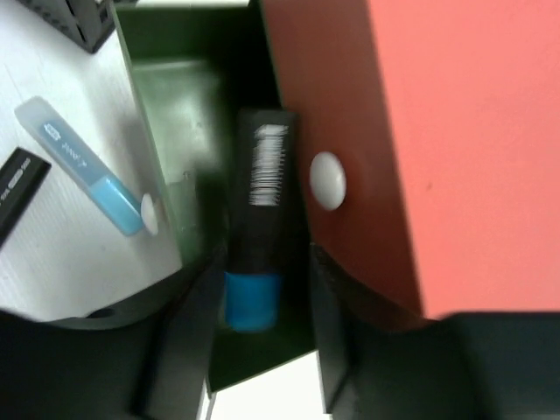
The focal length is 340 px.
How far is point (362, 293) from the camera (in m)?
0.091
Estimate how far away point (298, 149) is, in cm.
15.0
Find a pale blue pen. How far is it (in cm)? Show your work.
Pixel: (38, 117)
Edges: (24, 102), (142, 229)
Apparent size = √((142 - 24)² + (229 - 102)²) = 173 px
Real size ≈ 12.0 cm
Depth = focal length × real size / apparent size = 340 × 12.0 / 173 = 23.6 cm
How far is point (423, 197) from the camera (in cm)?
10.1
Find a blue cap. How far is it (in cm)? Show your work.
Pixel: (251, 293)
Edges: (253, 275), (253, 332)
Apparent size = 332 - 275 = 57 px
Real size ≈ 2.6 cm
Depth = focal length × real size / apparent size = 340 × 2.6 / 57 = 15.5 cm
